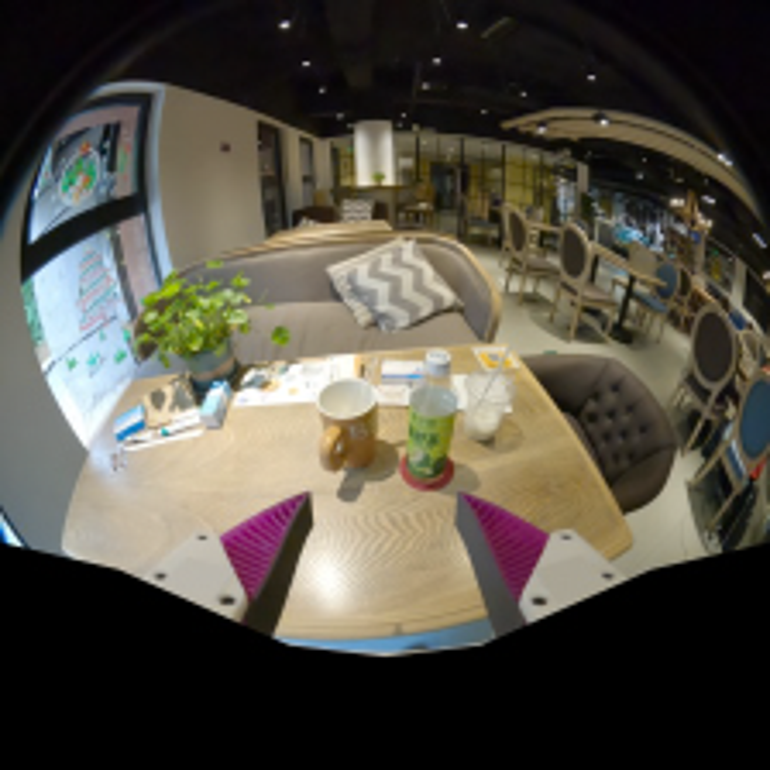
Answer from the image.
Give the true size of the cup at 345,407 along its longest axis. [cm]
13.4 centimetres.
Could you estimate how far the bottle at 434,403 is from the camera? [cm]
36.6 centimetres.
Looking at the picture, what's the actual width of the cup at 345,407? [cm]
7.4 centimetres.
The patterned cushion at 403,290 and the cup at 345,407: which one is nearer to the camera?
The cup.
